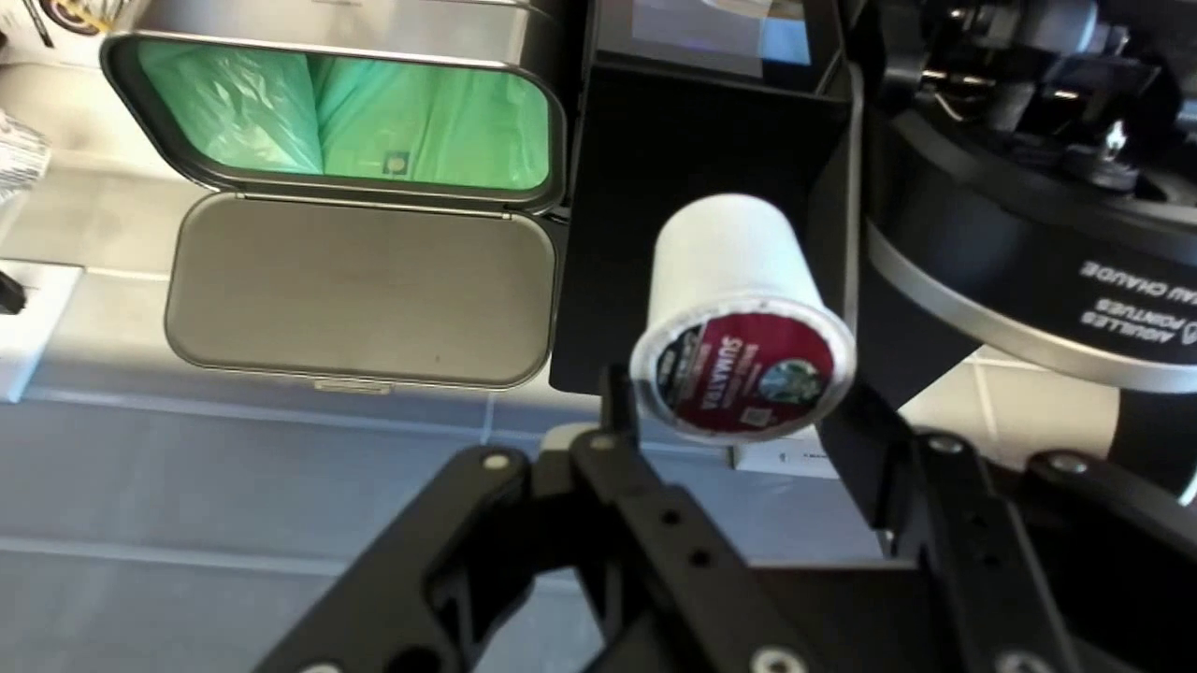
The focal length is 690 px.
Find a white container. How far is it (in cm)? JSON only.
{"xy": [745, 349], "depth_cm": 14.6}
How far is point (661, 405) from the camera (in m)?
0.159
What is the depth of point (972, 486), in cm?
10.7
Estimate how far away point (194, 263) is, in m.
0.420
